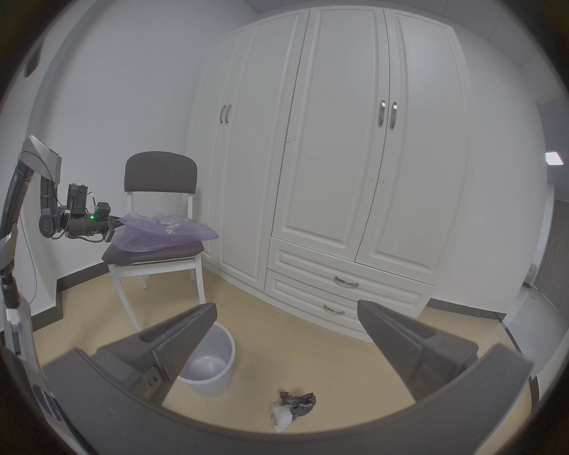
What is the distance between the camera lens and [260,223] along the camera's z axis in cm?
76.5

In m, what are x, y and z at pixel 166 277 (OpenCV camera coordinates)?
(-0.819, 0.346, 0.881)

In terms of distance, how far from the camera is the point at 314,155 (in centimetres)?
58.3

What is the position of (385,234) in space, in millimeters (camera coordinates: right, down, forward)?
(394, 25, 534)

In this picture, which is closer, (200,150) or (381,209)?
(381,209)

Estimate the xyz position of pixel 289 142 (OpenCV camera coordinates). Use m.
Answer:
(0.022, -0.367, 0.612)

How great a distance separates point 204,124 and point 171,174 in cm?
41.1

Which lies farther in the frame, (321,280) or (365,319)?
(321,280)

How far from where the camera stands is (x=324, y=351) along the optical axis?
613 millimetres

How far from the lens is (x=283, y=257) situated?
2.447 feet

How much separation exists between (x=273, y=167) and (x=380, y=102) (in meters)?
0.526

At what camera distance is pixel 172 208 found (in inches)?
45.18

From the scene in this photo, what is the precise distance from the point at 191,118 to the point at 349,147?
1.056m

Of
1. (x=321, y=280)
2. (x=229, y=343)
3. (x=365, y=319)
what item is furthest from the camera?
(x=321, y=280)

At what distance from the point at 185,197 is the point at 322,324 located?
123.7 cm

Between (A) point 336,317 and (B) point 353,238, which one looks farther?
(A) point 336,317

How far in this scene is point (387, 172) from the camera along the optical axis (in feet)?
1.588

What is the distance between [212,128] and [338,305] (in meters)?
1.200

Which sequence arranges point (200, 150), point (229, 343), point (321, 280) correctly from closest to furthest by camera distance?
point (229, 343) < point (321, 280) < point (200, 150)

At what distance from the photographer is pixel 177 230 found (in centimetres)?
52.3

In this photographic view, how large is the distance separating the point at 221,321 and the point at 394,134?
1143 millimetres

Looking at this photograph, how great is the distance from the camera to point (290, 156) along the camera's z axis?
2.046 ft

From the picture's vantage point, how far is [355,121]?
48.4 cm
